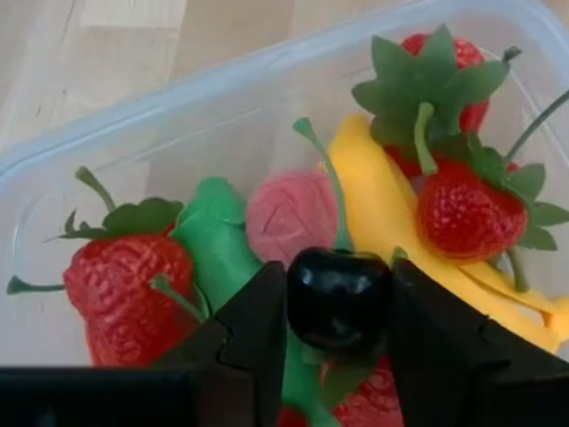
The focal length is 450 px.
Roughly how far is the tupperware at [32, 178] from the point at [327, 309] in the actual scene? Tell me briefly.
Answer: Around 14 cm, point to point.
i need the depth for the point at [509, 92]
Tell me briefly.
Answer: 17 cm or so.
Answer this for the image: the point at [498, 69] closer to the camera than the tupperware at [32, 178]? Write 1 for yes and 0 for no.
Answer: 1
In this photo, does the point at [216, 43] lie less than 8.8 cm from the point the shot was taken from? Write 1 for yes and 0 for no.
Answer: 0
